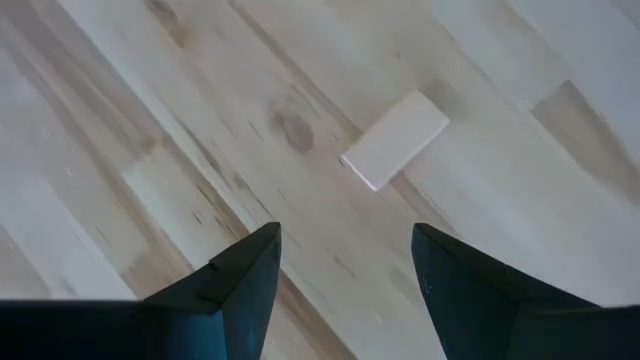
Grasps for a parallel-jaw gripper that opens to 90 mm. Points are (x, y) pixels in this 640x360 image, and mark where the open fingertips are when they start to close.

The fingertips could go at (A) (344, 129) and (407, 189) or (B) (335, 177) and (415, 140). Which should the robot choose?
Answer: A

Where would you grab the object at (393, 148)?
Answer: [[363, 112], [422, 172]]

